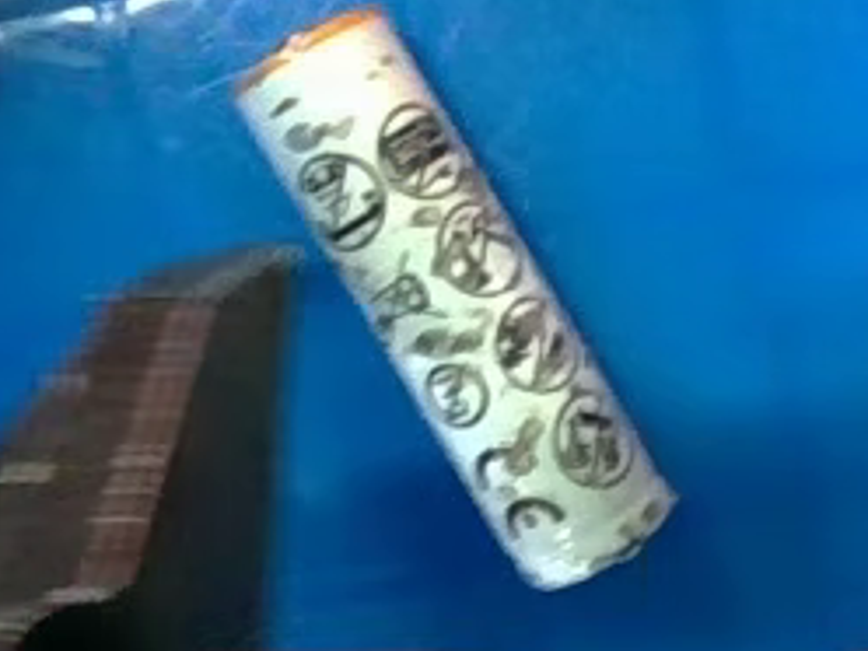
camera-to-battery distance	11 centimeters
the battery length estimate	5 centimeters
